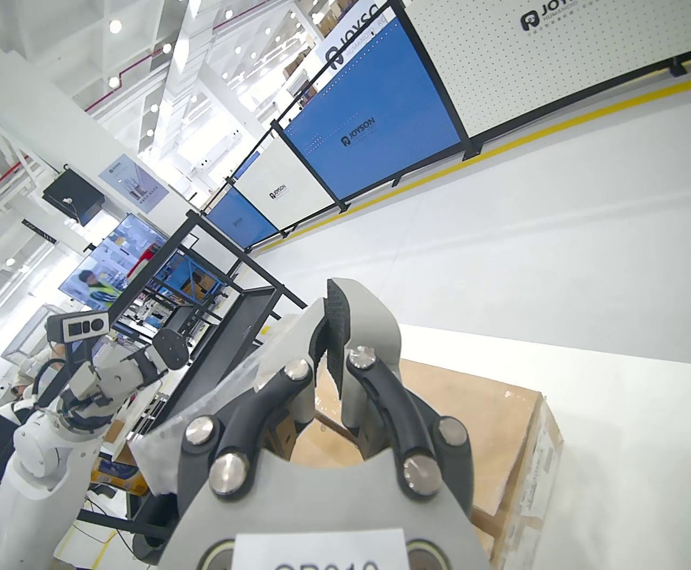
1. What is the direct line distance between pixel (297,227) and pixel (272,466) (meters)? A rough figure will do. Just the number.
3.9
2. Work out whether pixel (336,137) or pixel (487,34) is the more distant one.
pixel (336,137)
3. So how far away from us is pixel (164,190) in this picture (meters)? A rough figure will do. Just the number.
3.5
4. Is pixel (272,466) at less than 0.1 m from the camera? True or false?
True.
